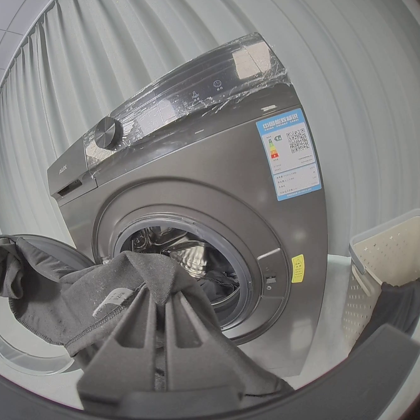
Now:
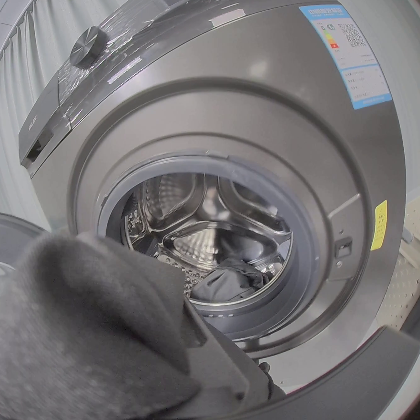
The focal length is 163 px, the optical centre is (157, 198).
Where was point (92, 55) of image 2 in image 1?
[112, 142]
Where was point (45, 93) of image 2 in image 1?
[74, 150]
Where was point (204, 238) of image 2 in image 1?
[195, 252]
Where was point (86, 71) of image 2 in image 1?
[107, 151]
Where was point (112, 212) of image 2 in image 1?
[124, 241]
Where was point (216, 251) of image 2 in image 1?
[204, 263]
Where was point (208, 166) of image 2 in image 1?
[182, 226]
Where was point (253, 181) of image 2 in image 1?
[207, 237]
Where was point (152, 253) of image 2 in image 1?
hidden
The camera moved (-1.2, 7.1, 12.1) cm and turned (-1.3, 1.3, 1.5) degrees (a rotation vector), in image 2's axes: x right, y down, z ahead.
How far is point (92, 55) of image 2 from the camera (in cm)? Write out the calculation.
Same point in image 1: (112, 142)
Lens distortion: too large to triangulate
Depth by eye ≈ 14.7 cm
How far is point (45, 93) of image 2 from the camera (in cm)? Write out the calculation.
Same point in image 1: (74, 150)
Lens distortion: too large to triangulate
Depth by eye ≈ 22.3 cm
